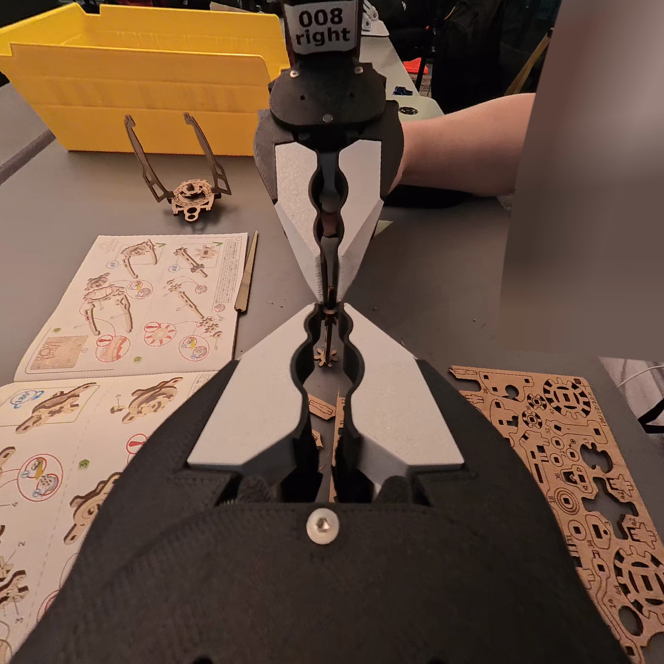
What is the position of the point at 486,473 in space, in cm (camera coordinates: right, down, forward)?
(3.4, 3.2, 6.2)

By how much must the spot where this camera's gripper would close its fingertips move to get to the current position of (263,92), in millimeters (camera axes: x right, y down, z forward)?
(-76, -251, 157)

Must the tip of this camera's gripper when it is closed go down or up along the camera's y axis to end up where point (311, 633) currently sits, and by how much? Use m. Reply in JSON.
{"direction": "down", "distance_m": 0.057}

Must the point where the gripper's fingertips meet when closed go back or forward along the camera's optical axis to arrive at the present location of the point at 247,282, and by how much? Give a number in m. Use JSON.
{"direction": "forward", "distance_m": 0.090}

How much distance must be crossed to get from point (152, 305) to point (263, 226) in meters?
0.13

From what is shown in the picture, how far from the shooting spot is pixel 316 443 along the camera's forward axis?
172 millimetres

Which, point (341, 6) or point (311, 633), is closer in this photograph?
point (311, 633)

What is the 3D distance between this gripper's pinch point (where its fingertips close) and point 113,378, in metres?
0.16

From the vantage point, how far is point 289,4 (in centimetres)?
14.6

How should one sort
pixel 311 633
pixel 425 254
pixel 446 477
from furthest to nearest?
1. pixel 425 254
2. pixel 446 477
3. pixel 311 633

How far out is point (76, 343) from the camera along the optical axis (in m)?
0.20

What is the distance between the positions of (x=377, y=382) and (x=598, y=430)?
19.5 cm

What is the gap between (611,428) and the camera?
0.19 metres

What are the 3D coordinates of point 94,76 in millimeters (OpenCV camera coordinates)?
(-251, -269, 294)

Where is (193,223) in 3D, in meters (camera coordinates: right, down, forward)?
(-0.144, -0.113, 0.289)

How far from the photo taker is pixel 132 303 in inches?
8.96

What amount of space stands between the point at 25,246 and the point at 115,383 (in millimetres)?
199

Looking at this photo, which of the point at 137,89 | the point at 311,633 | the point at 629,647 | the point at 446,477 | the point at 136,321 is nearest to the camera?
the point at 311,633

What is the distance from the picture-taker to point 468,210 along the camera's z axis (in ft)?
1.07

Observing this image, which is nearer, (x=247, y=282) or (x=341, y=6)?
(x=341, y=6)

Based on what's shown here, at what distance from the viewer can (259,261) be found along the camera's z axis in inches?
10.34

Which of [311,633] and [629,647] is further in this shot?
[629,647]

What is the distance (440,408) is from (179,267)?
0.26 metres

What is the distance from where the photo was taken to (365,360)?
0.311ft

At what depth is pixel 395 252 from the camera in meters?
0.28

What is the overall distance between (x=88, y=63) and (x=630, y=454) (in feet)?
1.88

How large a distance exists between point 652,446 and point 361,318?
222 millimetres
